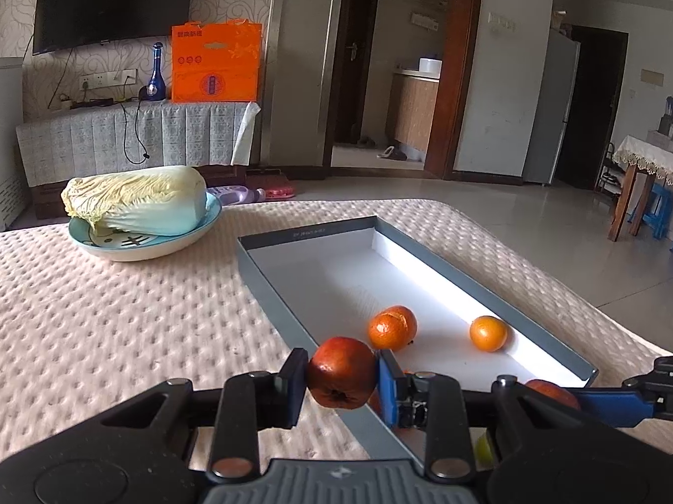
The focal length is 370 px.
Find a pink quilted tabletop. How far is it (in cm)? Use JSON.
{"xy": [71, 317], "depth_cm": 27.7}
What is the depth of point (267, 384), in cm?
11.1
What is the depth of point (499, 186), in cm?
286.4
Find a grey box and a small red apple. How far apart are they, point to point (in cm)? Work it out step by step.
Grey box: at (274, 302), depth ≈ 29.0 cm
Small red apple: at (341, 379), depth ≈ 13.7 cm
Difference in the image plane ≈ 5.6 cm
Depth difference = 29.0 − 13.7 = 15.3 cm
Distance = √(difference in the image plane² + depth difference²) = √(5.6² + 15.3²) = 16.3 cm
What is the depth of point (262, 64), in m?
1.80
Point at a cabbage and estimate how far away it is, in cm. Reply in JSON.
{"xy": [138, 203], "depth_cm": 37.5}
